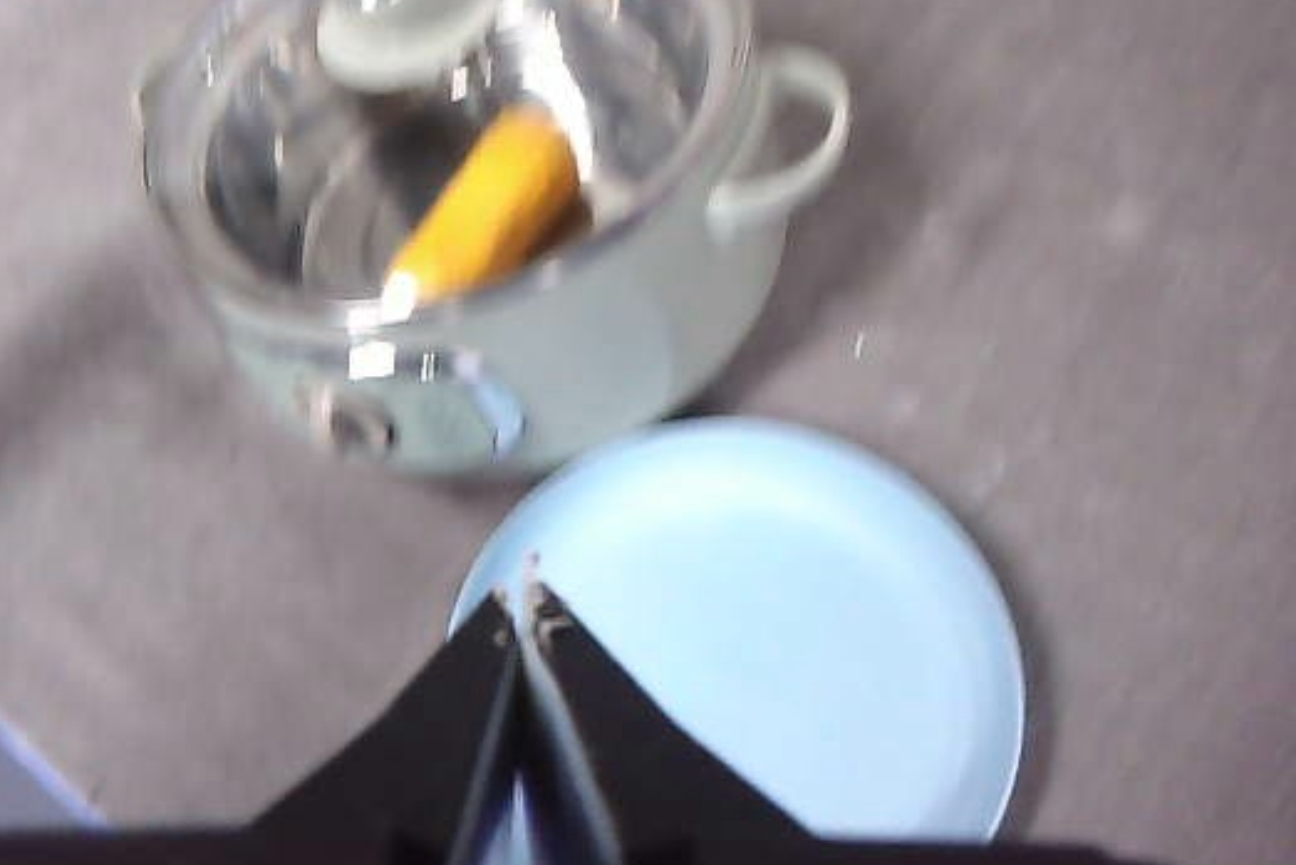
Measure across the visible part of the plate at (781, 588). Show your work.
Physical size ≈ 18.7 cm
Edge pixels: (553, 475), (1019, 744)
Apparent size = √((1019 - 553)² + (744 - 475)²) = 538 px
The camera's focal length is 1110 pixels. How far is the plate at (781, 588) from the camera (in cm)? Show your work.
Depth = focal length × physical size / apparent size = 1110 × 18.7 / 538 = 38.6 cm
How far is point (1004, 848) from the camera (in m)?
0.058
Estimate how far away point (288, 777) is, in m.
0.439
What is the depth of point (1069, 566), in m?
0.402
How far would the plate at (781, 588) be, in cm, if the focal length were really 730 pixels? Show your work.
Depth = focal length × physical size / apparent size = 730 × 18.7 / 538 = 25.4 cm
